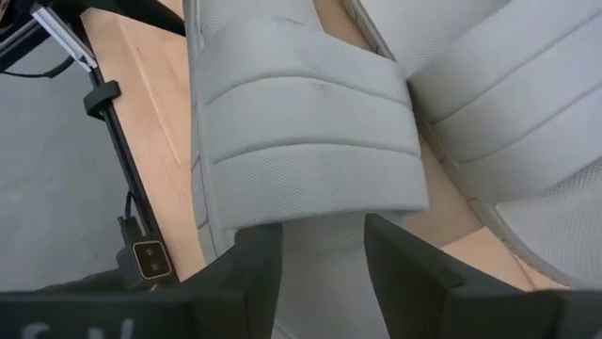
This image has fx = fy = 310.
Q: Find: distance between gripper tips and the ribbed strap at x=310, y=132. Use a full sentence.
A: The gap from the gripper tips to the ribbed strap at x=310, y=132 is around 0.033 meters.
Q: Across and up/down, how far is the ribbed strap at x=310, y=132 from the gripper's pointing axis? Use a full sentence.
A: In the gripper's own frame, pointing the fingers straight at the ribbed strap at x=310, y=132 calls for a shift of 0.007 meters to the left and 0.032 meters up.
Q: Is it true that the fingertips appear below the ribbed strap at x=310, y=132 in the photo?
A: Yes.
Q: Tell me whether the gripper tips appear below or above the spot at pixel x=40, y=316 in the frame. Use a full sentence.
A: The gripper tips appear above the spot at pixel x=40, y=316 in the frame.
